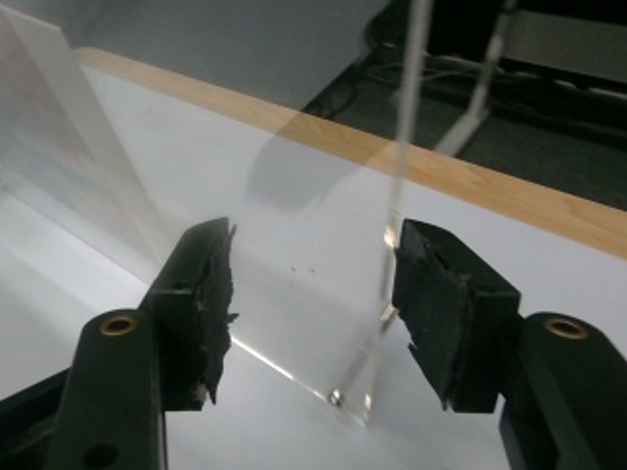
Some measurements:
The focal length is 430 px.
1. Straight-line distance, the surface at (428, 153) to the surface at (622, 279)?
around 0.183 m
2. From this vantage point, how far off is the surface at (428, 153)?
around 0.409 m
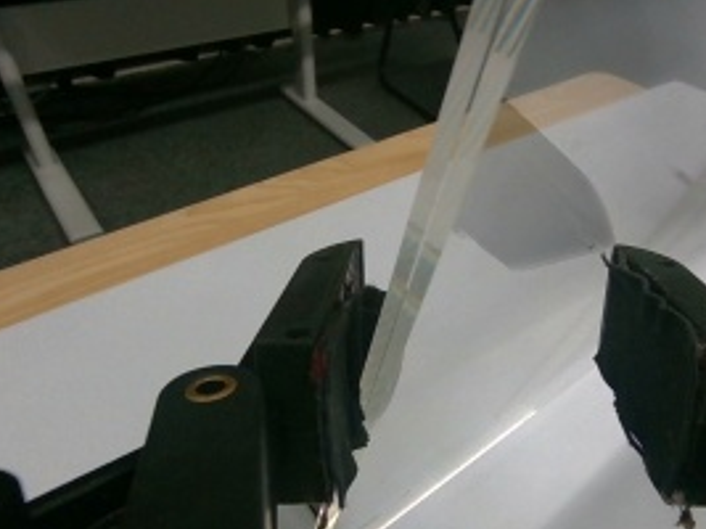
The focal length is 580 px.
3. Straight-line distance, the surface at (204, 218) to the surface at (331, 38)?
around 2.240 m
4. From this vantage point, how far off is the surface at (355, 202)?
around 0.388 m
